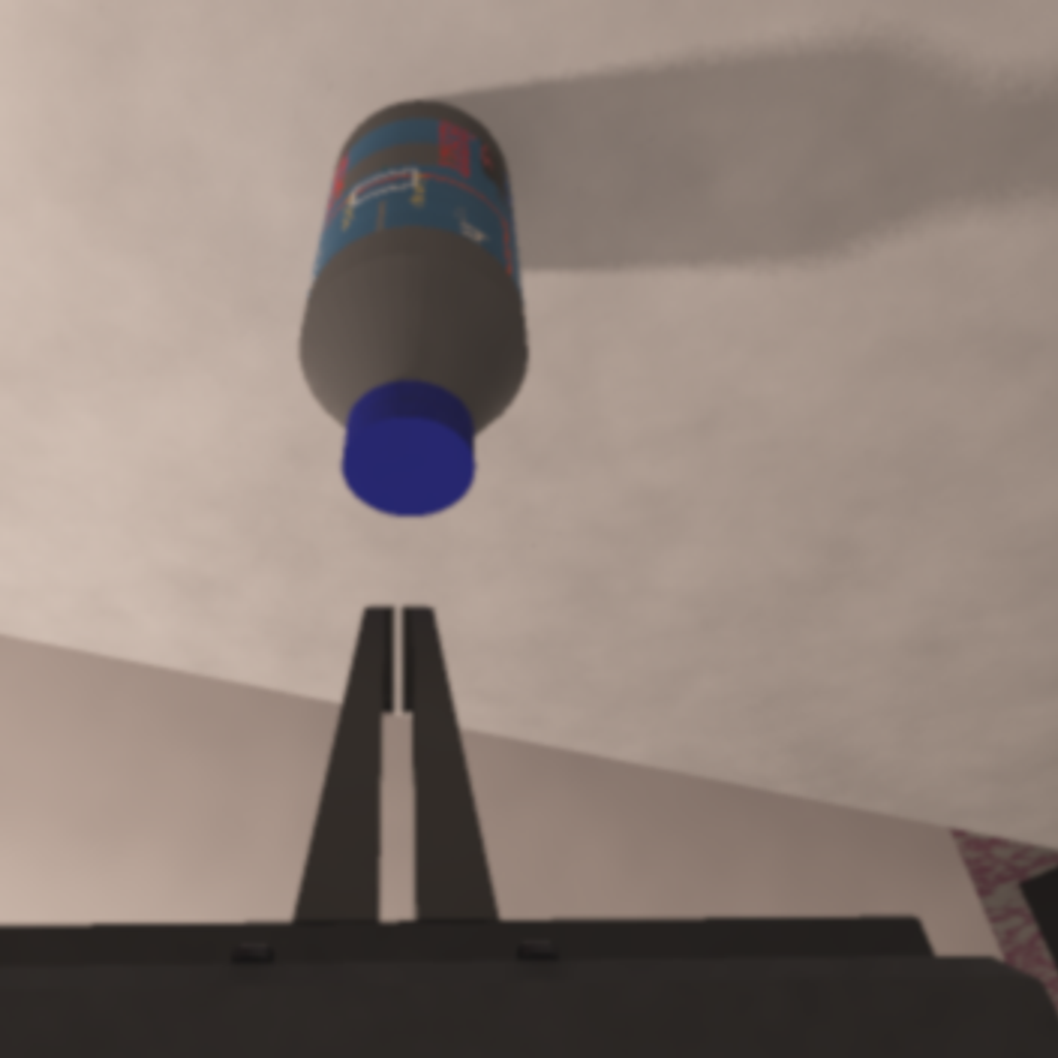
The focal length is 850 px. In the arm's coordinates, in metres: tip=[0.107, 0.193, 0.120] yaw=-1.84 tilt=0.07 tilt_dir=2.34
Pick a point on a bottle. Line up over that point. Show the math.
Bottle: pixel (416, 305)
Going straight down, the gripper lands at: (406, 455)
Offset right in the picture ~ 0.000 m
Offset up in the picture ~ 0.019 m
Picture right, in the arm's axes = (cos(yaw), sin(yaw)) = (cos(-1.84), sin(-1.84)) = (-0.266, -0.964)
Picture up, in the arm's axes = (-sin(yaw), cos(yaw)) = (0.964, -0.266)
Move = offset right * picture right + offset up * picture up = 0.000 * (-0.266, -0.964) + 0.019 * (0.964, -0.266) = (0.018, -0.005) m
New position = tip + move = (0.107, 0.193) + (0.018, -0.005) = (0.125, 0.188) m
Distance to move = sqrt(0.018**2 + (-0.005)**2) = 0.019 m
Lined up before the move (within 0.02 m)? 0.019 < 0.02, so yes
